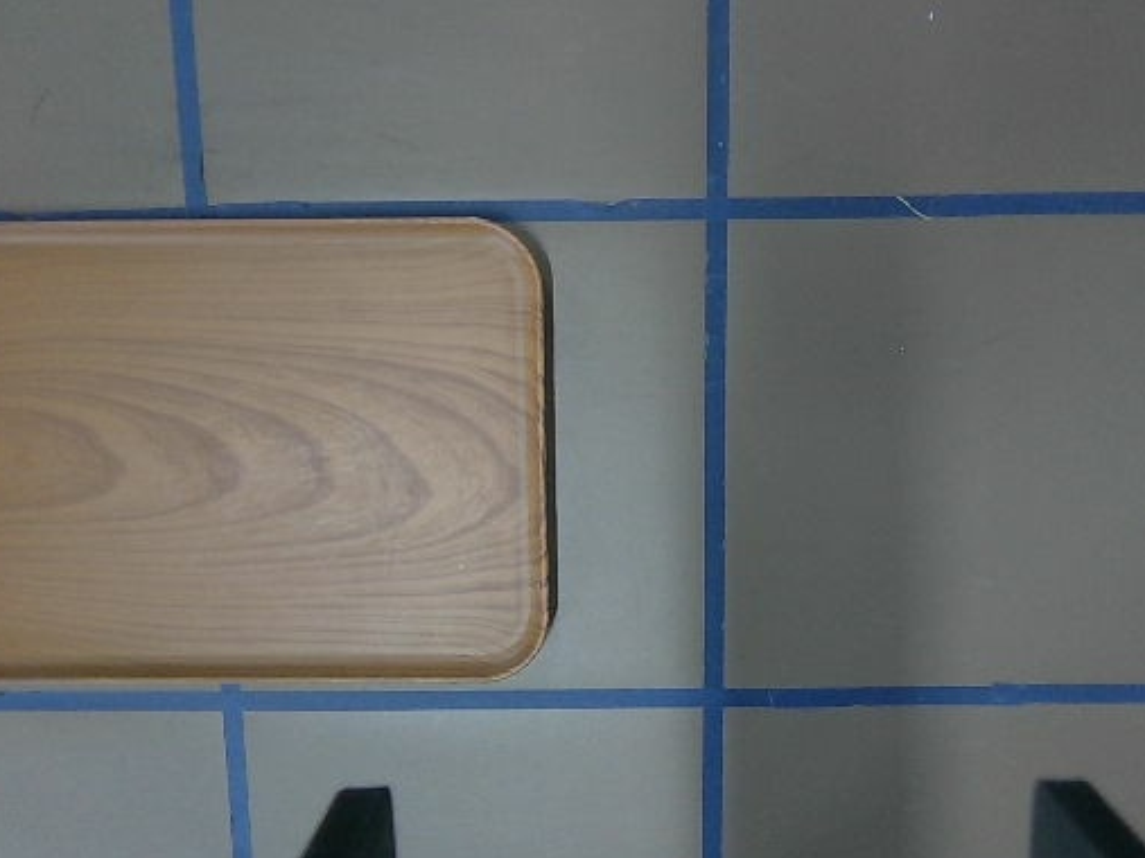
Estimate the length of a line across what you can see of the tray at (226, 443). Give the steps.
Actual size ≈ 22.3 cm
Opposite edges: (222, 223), (226, 677)
Size in pixels = √((226 − 222)² + (677 − 223)²) = 454 px
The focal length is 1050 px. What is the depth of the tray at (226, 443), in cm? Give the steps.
Depth = focal length × actual size / size in pixels = 1050 × 22.3 / 454 = 51.6 cm
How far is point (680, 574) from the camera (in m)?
0.516
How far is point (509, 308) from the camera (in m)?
0.495
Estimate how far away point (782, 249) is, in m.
0.491
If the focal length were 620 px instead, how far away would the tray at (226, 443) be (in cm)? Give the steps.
Depth = focal length × actual size / size in pixels = 620 × 22.3 / 454 = 30.5 cm
